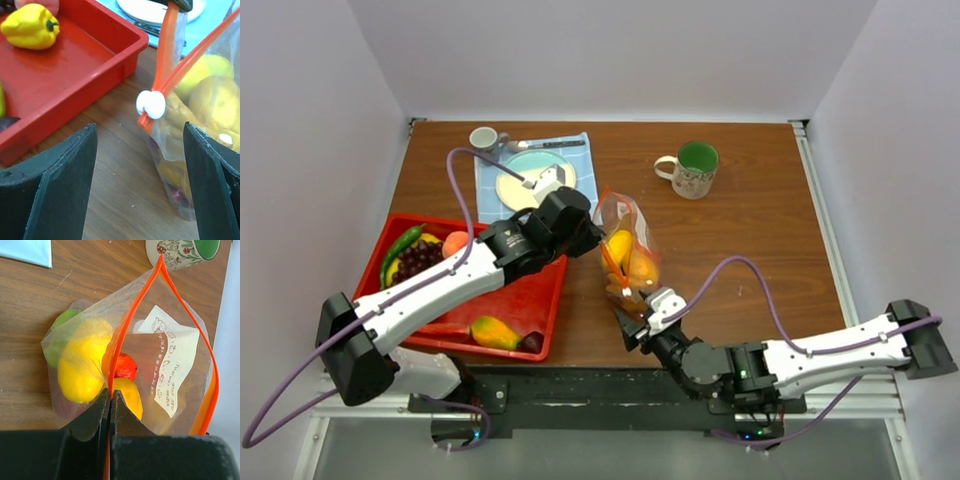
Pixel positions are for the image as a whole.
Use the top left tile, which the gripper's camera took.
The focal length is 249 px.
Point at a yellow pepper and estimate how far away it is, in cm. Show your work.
Pixel: (29, 26)
Edges: (13, 45), (51, 12)
Span in pixels = √((51 - 13)² + (45 - 12)²) = 50 px
Physical span ≈ 8.9 cm
Distance = focal length · physical span / span in pixels = 249 · 8.9 / 50 = 44.3 cm
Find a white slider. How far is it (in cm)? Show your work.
Pixel: (151, 104)
Edges: (136, 105), (165, 105)
Span in pixels = 165 - 136 = 29 px
Physical span ≈ 1.6 cm
Distance = focal length · physical span / span in pixels = 249 · 1.6 / 29 = 13.7 cm
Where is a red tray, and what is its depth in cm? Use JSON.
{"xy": [77, 93], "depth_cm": 33.2}
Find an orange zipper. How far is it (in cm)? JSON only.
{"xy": [165, 49], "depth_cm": 18.7}
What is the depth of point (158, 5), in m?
0.56
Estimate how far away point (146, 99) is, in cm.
13.2
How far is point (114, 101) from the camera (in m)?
0.41
